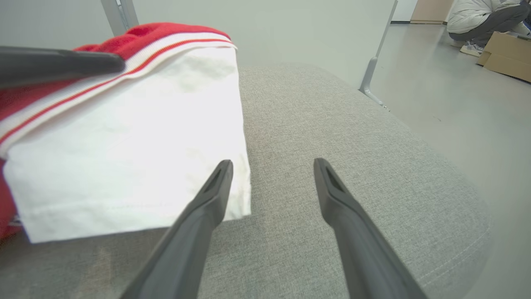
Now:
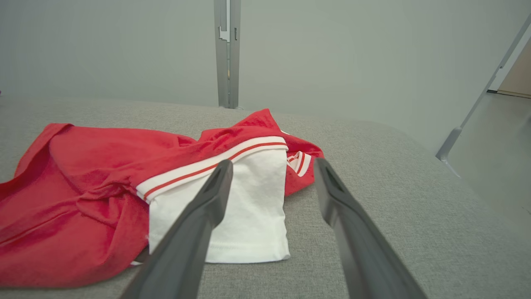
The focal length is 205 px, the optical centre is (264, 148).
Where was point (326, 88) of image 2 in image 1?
[245, 38]
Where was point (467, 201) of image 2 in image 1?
[368, 111]
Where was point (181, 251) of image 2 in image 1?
on the gripper
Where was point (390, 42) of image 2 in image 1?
out of view
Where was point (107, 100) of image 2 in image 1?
out of view
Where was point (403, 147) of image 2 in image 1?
[315, 78]
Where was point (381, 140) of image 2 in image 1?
[295, 75]
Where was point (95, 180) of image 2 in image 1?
out of view
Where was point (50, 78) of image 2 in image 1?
out of view
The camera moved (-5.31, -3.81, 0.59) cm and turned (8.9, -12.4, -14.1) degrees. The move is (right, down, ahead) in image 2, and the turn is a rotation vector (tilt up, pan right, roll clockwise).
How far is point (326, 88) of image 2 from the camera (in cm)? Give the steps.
In image 1: (245, 38)
Lens distortion: small
Corrected for the turn = (245, 38) rotated by (-8.9, 12.4, 14.1) degrees = (311, 79)
Disparity in x = 311 − 326 = -15 px
Pixels from centre = 311 − 264 = 47 px
Depth = (focal length × move right − pixels from centre × move ahead) ÷ disparity = (205 × (-5.31) − 47 × 0.59) ÷ (-15) = (-1088.55 − 27.73) ÷ (-15) = -1116.28 ÷ (-15) = 74.4 cm
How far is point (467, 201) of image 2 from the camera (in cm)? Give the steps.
In image 1: (368, 111)
Lens distortion: too large to triangulate
Depth ≈ 28.1 cm
